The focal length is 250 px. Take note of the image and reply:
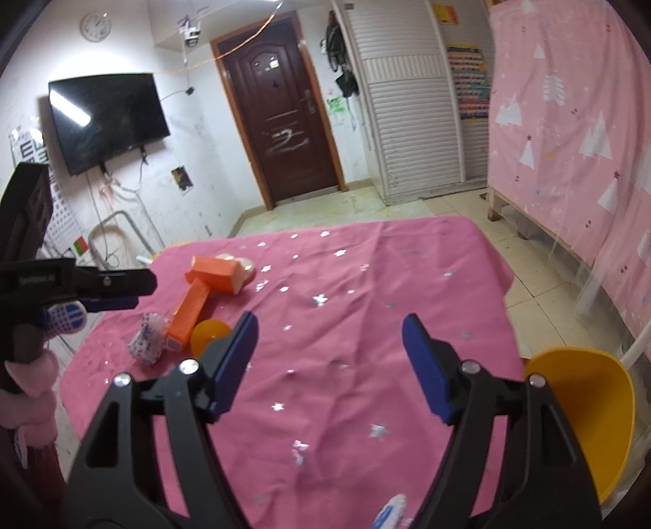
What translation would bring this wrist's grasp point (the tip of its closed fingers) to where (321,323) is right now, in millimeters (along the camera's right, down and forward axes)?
(-9, 22, 85)

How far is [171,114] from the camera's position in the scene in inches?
59.30

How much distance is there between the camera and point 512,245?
1254mm

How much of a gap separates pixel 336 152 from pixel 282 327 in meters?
2.440

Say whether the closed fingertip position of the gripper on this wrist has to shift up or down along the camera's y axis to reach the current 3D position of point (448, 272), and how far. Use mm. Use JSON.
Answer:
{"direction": "up", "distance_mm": 21}

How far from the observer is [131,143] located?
1.021 m

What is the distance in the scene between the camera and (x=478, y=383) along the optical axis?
0.063m

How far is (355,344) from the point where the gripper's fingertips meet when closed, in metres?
0.065

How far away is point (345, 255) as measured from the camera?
288mm

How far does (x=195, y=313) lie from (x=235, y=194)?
2.641 metres

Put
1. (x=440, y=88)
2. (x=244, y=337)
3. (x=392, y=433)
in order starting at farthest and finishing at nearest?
(x=440, y=88), (x=392, y=433), (x=244, y=337)

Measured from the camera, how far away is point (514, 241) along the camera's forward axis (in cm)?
127.9

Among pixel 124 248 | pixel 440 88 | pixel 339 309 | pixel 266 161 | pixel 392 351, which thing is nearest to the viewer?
pixel 392 351

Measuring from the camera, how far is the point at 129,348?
200mm

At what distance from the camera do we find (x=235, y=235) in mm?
2387

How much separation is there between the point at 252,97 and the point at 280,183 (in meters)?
1.013

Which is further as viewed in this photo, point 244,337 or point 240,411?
point 240,411

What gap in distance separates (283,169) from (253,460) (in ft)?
8.776

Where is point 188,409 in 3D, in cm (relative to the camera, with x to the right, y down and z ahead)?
(-4.0, 4.3, 5.2)

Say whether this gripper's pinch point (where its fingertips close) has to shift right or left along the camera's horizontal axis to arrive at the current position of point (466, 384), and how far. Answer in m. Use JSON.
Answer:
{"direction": "right", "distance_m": 0.045}

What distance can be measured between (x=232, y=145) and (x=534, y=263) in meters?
2.779

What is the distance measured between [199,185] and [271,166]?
86.0 cm

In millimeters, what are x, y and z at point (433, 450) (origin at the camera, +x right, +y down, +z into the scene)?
(60, 112, 103)

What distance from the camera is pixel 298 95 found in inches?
83.58

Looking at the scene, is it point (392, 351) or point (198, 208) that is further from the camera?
point (198, 208)

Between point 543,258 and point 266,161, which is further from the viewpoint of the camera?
point 266,161

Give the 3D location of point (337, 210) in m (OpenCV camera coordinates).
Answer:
(0.066, -0.423, 2.262)
